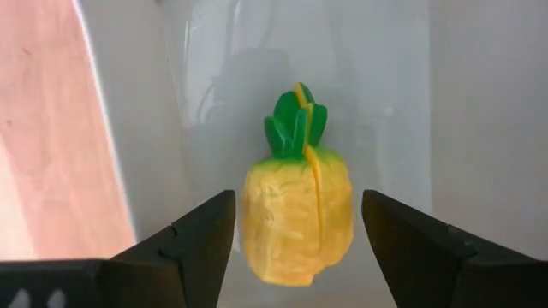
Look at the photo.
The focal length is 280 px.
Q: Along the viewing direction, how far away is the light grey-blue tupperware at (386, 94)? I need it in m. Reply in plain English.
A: The distance from the camera to the light grey-blue tupperware at (386, 94) is 0.131 m.
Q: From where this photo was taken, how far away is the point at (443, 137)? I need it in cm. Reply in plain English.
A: The distance from the camera to the point at (443, 137) is 13.3 cm.
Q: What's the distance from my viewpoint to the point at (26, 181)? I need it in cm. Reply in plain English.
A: The distance between the lens and the point at (26, 181) is 13.3 cm.
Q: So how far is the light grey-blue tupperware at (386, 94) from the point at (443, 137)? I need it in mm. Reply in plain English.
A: A string stretched from the light grey-blue tupperware at (386, 94) to the point at (443, 137) would measure 35 mm.
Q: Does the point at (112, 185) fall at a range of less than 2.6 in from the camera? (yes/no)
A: no
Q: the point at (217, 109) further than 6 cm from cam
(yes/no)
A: yes
